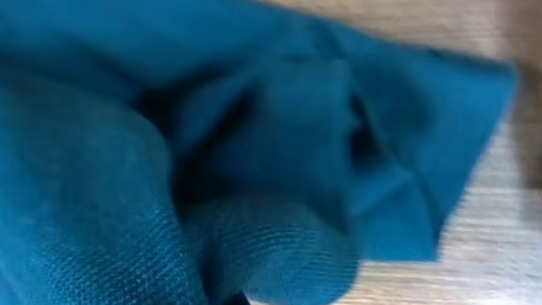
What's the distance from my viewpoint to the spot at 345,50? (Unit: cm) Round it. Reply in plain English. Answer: Estimated at 20 centimeters.
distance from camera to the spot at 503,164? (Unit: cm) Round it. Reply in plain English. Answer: Roughly 21 centimeters.
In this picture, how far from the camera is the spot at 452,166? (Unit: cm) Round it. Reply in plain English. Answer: Maybe 20 centimeters.
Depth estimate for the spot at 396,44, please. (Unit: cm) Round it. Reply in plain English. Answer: Roughly 20 centimeters.
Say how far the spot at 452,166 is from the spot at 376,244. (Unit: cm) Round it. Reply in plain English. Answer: The distance is about 5 centimeters.
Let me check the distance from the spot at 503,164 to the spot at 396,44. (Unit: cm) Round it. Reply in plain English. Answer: ~7 centimeters
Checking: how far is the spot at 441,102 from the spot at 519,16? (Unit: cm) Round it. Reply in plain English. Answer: About 5 centimeters, straight-line.
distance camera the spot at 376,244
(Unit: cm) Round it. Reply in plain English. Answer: It's about 21 centimeters away.
